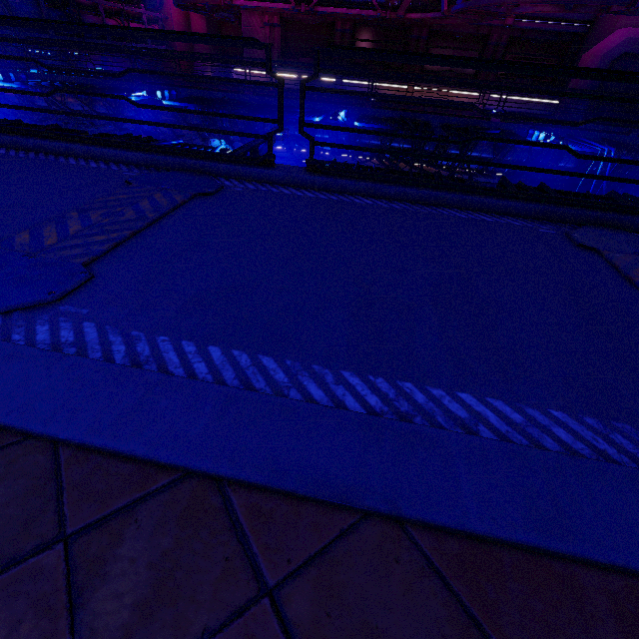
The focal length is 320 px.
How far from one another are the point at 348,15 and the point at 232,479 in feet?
90.3

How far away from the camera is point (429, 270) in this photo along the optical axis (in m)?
2.63

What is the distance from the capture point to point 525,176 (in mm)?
15305

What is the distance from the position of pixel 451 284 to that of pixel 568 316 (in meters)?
0.81

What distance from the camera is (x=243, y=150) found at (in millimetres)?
4953

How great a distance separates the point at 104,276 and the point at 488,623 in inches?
103

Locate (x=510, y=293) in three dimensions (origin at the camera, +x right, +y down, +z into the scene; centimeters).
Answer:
(146, -20, 245)

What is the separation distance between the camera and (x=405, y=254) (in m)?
2.83

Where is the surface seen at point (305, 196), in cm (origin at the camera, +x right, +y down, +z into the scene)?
(-17, -148, 385)

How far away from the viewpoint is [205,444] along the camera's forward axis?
117 cm

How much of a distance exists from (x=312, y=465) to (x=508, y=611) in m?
0.67

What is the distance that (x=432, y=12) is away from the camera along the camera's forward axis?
17.1m

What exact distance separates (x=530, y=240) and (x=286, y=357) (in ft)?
9.88

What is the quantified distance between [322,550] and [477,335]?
155 cm

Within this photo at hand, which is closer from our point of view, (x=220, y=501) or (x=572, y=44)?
(x=220, y=501)

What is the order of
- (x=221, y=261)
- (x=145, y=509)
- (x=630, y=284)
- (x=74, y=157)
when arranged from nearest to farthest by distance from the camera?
1. (x=145, y=509)
2. (x=221, y=261)
3. (x=630, y=284)
4. (x=74, y=157)

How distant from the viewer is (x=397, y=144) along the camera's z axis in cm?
1494

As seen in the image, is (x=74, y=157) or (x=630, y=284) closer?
(x=630, y=284)

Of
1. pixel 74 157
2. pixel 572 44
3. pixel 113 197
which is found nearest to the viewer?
pixel 113 197

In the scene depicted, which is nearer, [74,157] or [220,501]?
[220,501]

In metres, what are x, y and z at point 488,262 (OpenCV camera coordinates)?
(1.50, -0.51, 2.83)

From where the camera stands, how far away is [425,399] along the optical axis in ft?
5.20

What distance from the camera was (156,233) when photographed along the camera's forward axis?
2.79 metres
